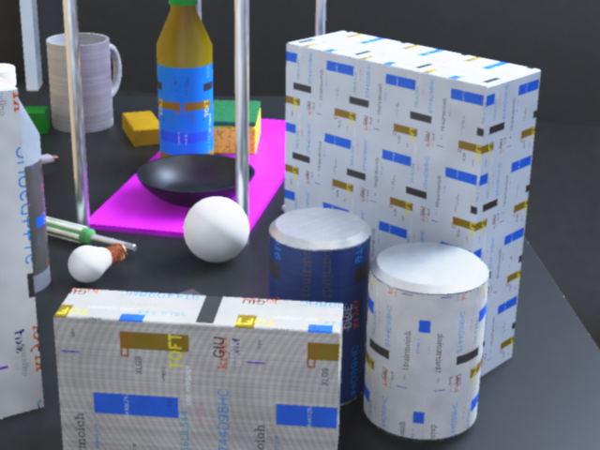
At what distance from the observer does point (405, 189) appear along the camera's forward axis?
2.401ft

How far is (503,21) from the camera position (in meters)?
3.71

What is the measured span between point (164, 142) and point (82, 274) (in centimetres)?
29.9

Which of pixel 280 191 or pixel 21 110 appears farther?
pixel 280 191

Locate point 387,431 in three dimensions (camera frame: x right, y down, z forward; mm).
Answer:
(56, 131, 685)

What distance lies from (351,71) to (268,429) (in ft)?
0.82

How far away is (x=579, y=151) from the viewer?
3.51 meters

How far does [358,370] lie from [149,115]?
648mm

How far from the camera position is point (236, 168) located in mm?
948

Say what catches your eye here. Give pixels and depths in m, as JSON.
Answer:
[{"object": "bottle", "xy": [185, 82], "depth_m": 1.115}, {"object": "ball", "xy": [216, 229], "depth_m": 0.905}]

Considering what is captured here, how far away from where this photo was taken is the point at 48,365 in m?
0.77

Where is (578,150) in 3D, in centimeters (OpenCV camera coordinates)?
(90.9, -24.3, 351.7)

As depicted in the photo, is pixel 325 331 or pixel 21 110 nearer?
pixel 325 331

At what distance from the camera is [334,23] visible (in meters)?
3.85

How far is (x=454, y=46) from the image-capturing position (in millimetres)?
3783

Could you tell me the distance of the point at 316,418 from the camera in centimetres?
63.9

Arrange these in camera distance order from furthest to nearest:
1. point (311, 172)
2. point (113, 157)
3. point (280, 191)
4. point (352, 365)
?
point (113, 157)
point (280, 191)
point (311, 172)
point (352, 365)

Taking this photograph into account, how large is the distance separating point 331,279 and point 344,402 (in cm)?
9.3
